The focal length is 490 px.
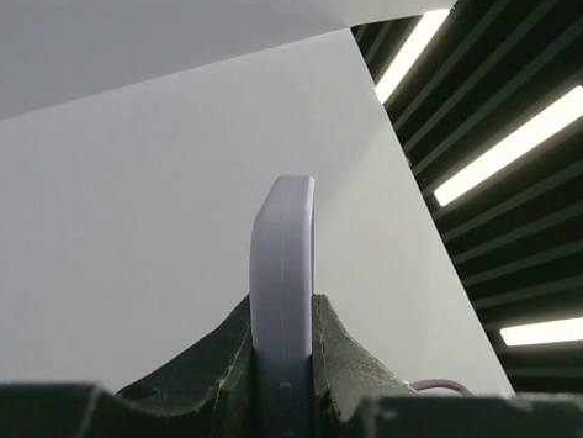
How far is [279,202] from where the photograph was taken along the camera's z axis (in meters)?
0.106

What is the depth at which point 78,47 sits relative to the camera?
2.514ft

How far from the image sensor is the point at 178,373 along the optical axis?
0.273 feet

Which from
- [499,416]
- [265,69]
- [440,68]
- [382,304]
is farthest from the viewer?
[440,68]

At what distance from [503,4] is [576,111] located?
57.0 centimetres

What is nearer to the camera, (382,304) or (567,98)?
(382,304)

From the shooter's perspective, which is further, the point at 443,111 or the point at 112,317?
the point at 443,111

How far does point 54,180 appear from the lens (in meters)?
0.833

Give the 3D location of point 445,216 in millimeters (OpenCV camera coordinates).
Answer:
(931, -14, 2902)

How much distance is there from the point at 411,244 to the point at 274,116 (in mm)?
377

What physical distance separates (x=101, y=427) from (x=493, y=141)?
103.79 inches

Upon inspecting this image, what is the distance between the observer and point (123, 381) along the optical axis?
2.495 feet

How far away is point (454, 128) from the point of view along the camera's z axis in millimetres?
2681

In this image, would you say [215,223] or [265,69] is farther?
[265,69]

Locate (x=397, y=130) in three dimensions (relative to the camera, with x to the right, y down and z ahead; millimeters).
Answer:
(679, -564, 3111)

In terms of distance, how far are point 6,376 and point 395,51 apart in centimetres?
272.8

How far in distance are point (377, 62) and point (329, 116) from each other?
7.451 feet

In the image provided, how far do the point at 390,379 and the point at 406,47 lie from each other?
9.747ft

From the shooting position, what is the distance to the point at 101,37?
769mm

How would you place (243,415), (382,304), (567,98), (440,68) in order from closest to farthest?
(243,415) < (382,304) < (567,98) < (440,68)

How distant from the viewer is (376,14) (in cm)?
105.7

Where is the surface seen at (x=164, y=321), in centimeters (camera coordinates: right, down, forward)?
(-21.1, 17.1, 80.6)

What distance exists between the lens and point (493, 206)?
2511 mm
